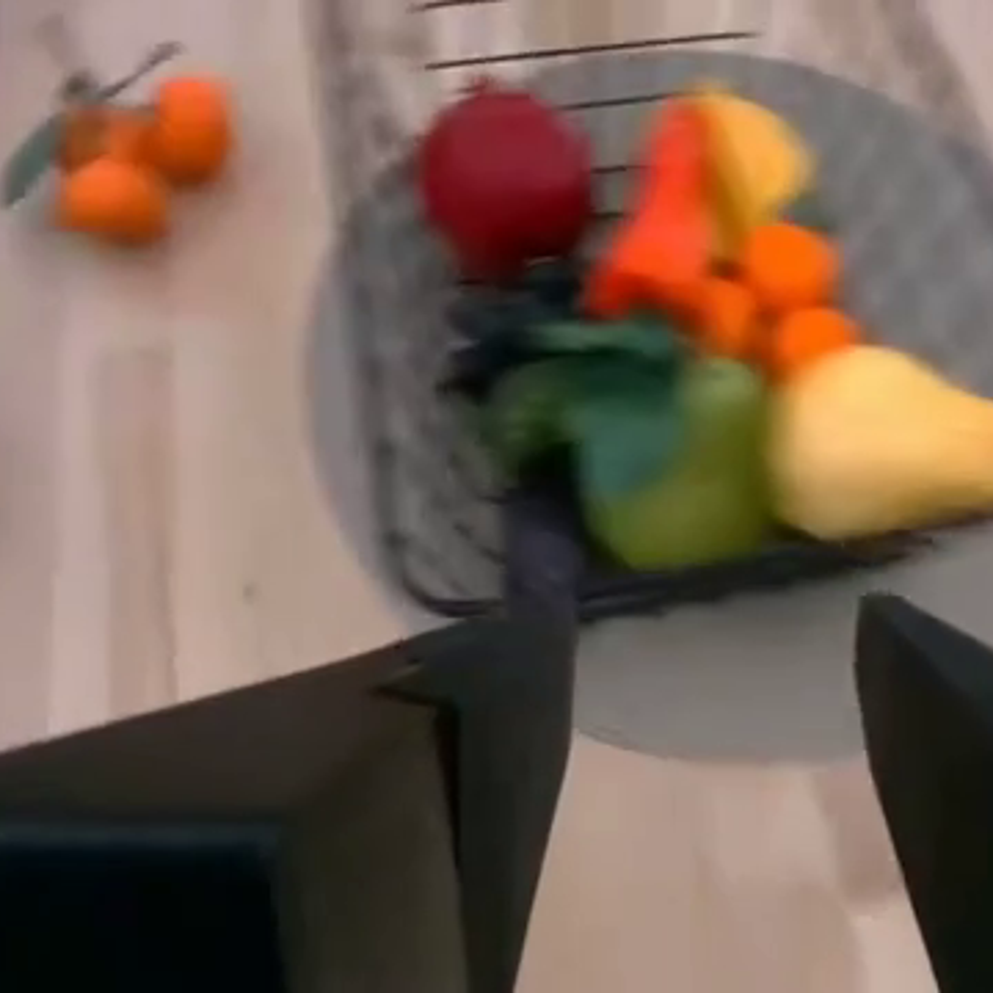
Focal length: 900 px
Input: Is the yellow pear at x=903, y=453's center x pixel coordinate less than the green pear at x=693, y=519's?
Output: no
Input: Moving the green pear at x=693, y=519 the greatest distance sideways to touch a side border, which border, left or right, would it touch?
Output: left
